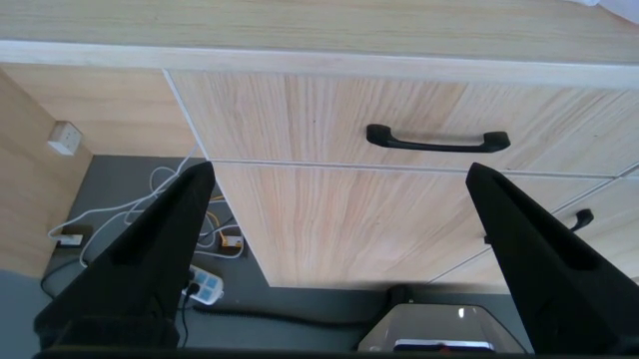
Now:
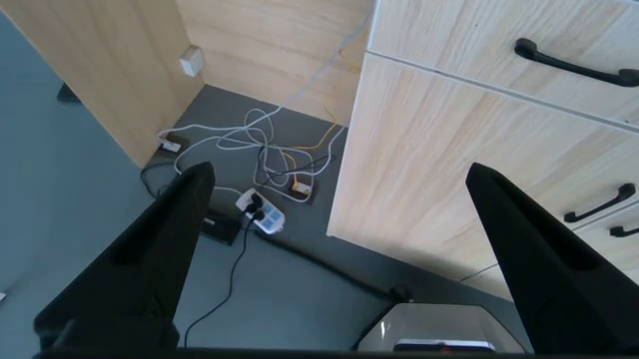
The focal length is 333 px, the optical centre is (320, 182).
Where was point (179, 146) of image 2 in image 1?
[80, 236]
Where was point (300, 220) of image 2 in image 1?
[239, 278]
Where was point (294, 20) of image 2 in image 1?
[161, 74]
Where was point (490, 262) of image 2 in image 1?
[437, 274]
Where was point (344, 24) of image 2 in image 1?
hidden
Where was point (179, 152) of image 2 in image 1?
[82, 243]
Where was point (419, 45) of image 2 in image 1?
[262, 146]
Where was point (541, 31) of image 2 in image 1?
[388, 115]
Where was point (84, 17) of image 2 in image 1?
out of view
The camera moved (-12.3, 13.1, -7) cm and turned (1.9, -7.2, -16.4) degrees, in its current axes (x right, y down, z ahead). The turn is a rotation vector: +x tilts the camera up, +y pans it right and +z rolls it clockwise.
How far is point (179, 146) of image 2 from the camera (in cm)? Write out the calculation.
Match in image 1: (80, 236)
Lens distortion: small
With the camera's turn undone = (80, 236) rotated by (-1.9, 7.2, 16.4) degrees = (131, 183)
Disparity in x = 131 - 179 = -48 px
Pixels from centre = 131 - 320 = -189 px
Depth = (focal length · move right - pixels from centre · move ahead) / disparity = (333 · (-12.3) - (-189) · (-7)) / (-48) = (-4095.9 - 1323) / (-48) = -5418.9 / (-48) = 112.9 cm
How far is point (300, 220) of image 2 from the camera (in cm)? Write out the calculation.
Match in image 1: (239, 278)
Lens distortion: small
With the camera's turn undone = (239, 278) rotated by (-1.9, 7.2, 16.4) degrees = (256, 267)
Disparity in y = 267 - 220 = 47 px
Pixels from centre = 267 - 182 = 85 px
Depth = (focal length · move down - pixels from centre · move ahead) / disparity = (333 · 13.1 - 85 · (-7)) / 47 = (4362.3 - (-595)) / 47 = 4957.3 / 47 = 105.5 cm
